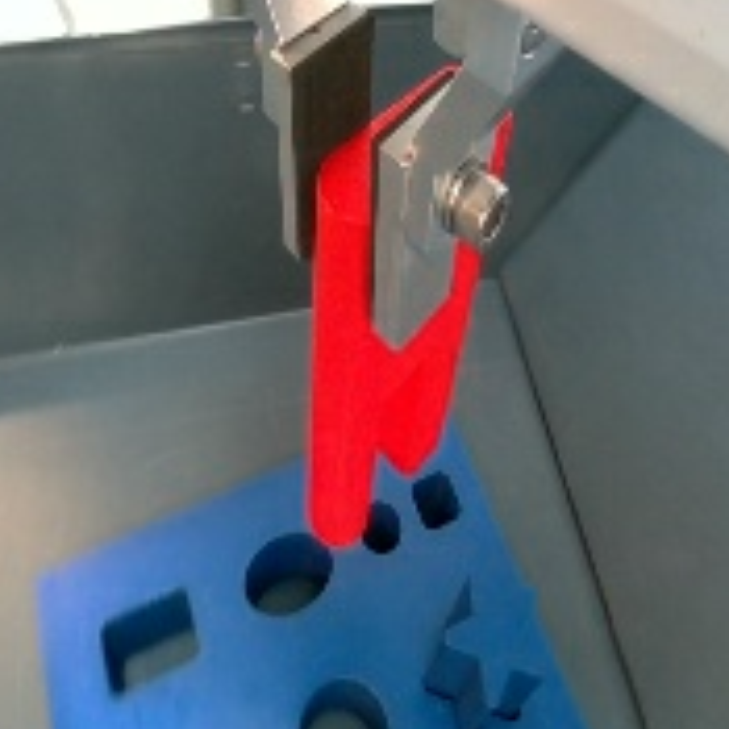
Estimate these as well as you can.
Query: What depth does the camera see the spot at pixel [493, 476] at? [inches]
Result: 16.4 in
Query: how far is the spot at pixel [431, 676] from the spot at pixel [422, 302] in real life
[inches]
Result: 7.6 in
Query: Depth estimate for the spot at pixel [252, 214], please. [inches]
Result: 16.3 in
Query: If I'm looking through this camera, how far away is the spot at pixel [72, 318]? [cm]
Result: 41.6 cm
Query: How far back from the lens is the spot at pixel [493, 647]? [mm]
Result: 267 mm
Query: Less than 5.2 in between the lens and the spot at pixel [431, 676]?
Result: nope
